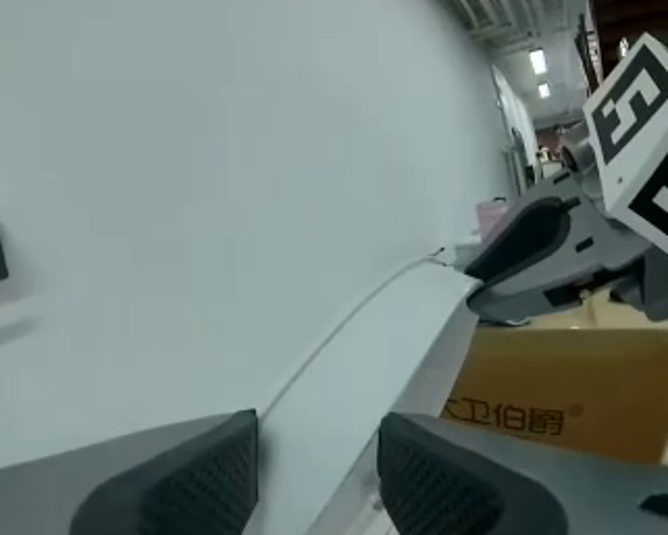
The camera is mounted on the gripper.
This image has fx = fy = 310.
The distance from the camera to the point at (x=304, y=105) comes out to 83.8cm.
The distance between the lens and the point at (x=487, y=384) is 69.9cm.
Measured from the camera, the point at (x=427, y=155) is 148.1cm away.
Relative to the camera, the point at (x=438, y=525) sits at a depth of 6.6cm.
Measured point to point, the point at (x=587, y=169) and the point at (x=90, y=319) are 62.6cm apart.
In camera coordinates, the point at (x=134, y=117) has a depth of 48.6cm.
